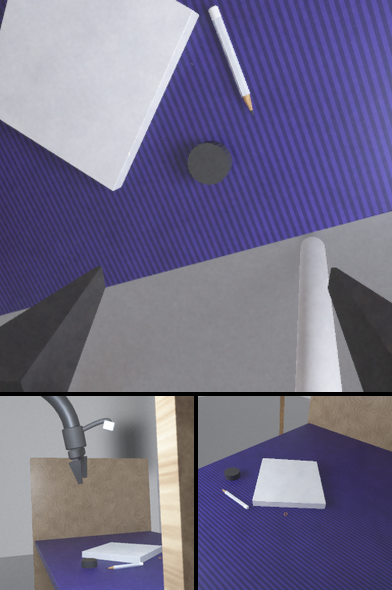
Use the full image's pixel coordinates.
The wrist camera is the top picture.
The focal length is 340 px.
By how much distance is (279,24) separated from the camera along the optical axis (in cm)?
36.4

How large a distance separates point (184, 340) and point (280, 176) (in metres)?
1.39

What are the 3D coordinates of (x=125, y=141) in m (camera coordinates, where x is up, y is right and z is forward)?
(0.068, -0.087, 0.432)

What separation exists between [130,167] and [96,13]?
0.18 m

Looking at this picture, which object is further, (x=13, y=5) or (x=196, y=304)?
(x=196, y=304)

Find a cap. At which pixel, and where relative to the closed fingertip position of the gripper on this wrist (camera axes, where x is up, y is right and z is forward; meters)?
(209, 162), offset (0.077, 0.007, 0.252)

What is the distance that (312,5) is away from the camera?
349 millimetres

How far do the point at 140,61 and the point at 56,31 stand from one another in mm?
112

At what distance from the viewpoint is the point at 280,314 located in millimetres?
1410

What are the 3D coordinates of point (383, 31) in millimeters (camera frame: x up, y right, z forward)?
(168, 191, 336)

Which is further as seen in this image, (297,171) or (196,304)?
(196,304)

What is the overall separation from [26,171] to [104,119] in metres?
0.17

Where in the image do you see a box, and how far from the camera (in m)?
(86,76), 0.424 m

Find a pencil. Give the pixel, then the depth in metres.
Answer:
(231, 55), 0.378 metres

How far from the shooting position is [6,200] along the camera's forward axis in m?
0.55

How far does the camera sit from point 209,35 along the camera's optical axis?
38.9 centimetres

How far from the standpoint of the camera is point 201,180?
16.47 inches

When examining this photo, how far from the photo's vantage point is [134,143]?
434mm

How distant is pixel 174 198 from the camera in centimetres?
46.1

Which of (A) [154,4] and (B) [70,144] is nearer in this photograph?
(A) [154,4]
